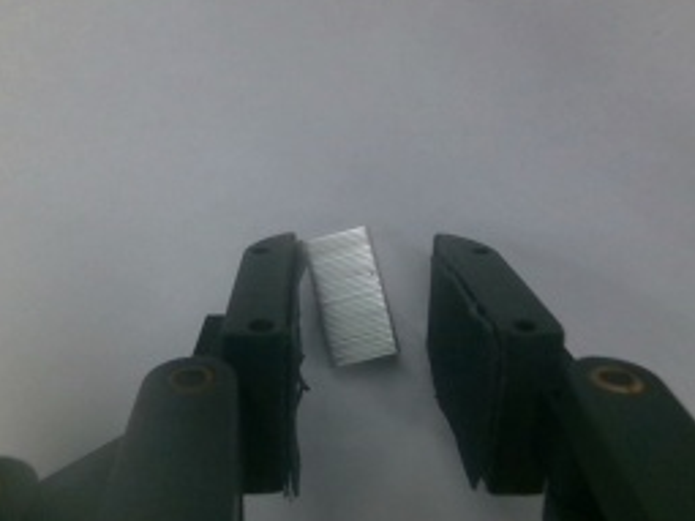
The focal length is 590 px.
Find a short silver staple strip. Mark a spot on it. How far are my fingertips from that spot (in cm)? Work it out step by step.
Where the fingertips would meet: at (359, 279), depth ≈ 11.2 cm
Short silver staple strip: at (339, 252), depth ≈ 11.6 cm
Ahead = object depth - fingertip depth = 11.6 - 11.2 = 0.4 cm
Right of the fingertips ≈ -0.4 cm
Down from the fingertips ≈ -0.5 cm
Distance = √(ahead² + right² + down²) = √(0.4² + (-0.4)² + (-0.5)²) = 0.8 cm
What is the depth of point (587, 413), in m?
0.060
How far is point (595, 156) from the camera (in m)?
0.115
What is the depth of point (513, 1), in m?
0.123
